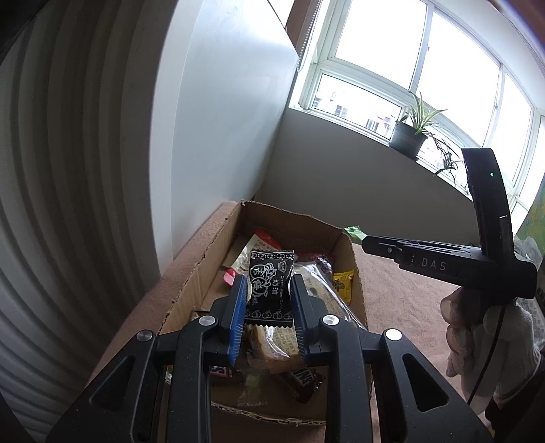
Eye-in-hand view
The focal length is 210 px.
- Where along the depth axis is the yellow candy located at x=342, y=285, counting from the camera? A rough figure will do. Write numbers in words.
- twenty-four centimetres
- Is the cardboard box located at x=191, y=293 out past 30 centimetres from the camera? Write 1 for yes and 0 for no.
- 0
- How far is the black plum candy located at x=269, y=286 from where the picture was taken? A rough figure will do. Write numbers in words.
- eleven centimetres
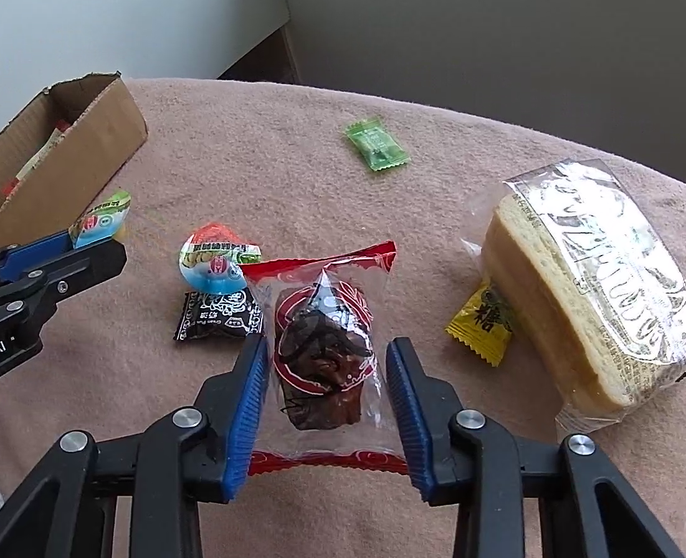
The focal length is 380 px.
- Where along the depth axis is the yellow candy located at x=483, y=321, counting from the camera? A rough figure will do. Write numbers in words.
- sixteen centimetres
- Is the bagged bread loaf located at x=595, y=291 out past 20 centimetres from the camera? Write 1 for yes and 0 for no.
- 0
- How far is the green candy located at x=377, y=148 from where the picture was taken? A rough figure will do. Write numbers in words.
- twenty-three centimetres
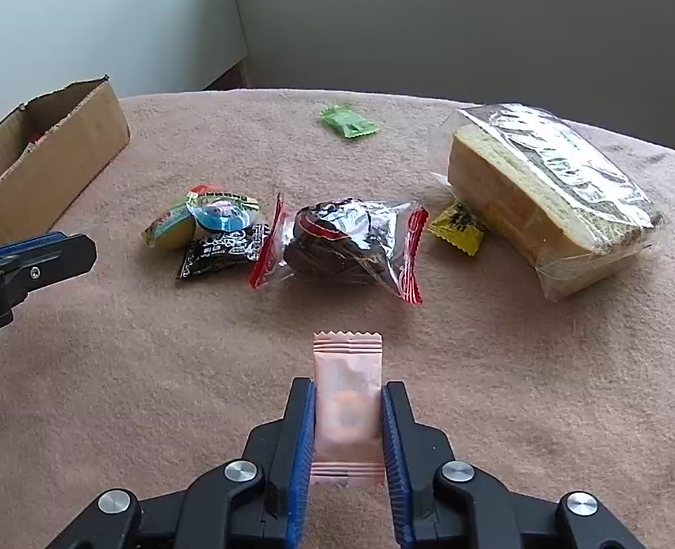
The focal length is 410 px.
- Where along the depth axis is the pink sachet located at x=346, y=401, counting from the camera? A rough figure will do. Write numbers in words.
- twelve centimetres
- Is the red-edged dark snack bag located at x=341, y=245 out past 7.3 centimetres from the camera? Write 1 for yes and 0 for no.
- 1
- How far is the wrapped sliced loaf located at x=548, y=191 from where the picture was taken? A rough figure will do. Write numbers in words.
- seventeen centimetres
